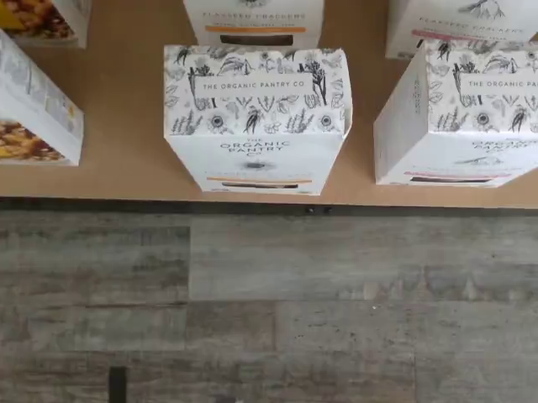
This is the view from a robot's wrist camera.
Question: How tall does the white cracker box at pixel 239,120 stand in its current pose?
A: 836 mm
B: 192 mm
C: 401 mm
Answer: B: 192 mm

